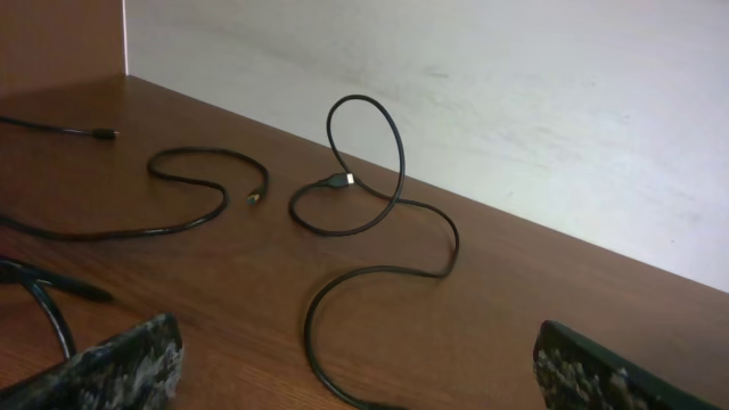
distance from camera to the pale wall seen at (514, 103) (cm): 54.7
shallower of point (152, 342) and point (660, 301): point (152, 342)
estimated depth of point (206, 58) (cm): 61.9
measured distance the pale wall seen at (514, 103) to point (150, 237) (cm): 50.2
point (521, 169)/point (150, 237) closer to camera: point (150, 237)
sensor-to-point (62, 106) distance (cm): 50.1
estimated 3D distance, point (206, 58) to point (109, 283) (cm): 45.7
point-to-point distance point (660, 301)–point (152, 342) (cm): 64.7
